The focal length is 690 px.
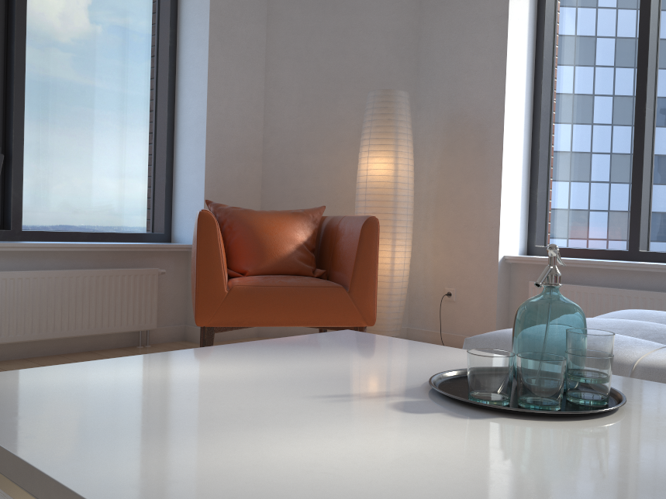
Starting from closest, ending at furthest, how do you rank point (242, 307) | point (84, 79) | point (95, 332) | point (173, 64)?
point (242, 307) < point (95, 332) < point (84, 79) < point (173, 64)

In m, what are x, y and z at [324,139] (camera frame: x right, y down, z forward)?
(-0.06, -0.72, 4.48)

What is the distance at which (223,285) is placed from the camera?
3.15m

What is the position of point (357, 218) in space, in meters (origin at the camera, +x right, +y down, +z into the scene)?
(0.12, -0.16, 3.45)

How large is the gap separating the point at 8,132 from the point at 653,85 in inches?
141

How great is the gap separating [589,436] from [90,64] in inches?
152

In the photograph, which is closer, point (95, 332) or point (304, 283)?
point (304, 283)

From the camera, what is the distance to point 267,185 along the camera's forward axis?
448 centimetres

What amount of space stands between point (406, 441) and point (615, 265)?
10.1 feet

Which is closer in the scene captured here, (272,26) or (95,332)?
(95,332)

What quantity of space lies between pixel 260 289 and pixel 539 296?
207cm

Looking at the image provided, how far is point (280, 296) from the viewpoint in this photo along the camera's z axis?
3208mm

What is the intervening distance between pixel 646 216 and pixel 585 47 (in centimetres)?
111

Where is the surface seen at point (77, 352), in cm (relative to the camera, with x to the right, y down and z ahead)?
(-140, 56, 376)

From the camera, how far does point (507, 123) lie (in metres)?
4.08

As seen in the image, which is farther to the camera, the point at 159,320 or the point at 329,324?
the point at 159,320

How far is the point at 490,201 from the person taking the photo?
411 cm

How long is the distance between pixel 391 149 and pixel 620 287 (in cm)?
147

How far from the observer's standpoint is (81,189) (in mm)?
4074

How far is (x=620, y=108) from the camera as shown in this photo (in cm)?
405

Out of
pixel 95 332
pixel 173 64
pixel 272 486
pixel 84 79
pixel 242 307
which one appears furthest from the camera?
pixel 173 64

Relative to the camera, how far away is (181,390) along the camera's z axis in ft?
3.75

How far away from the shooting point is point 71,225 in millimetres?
4042
